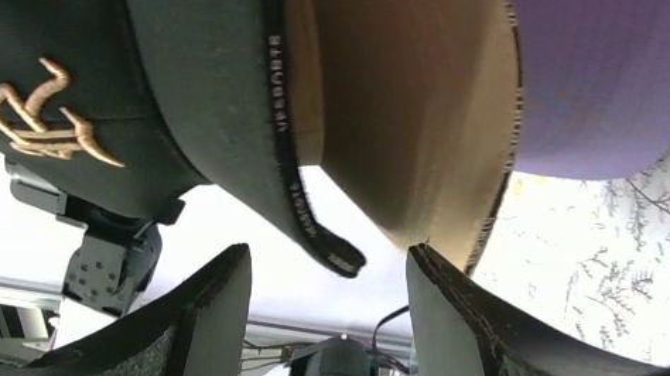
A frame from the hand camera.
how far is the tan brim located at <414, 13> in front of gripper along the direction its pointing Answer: 1.8 inches
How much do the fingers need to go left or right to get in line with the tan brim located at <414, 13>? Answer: right: 0.9 inches
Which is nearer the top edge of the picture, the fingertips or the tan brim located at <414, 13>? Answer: the tan brim located at <414, 13>
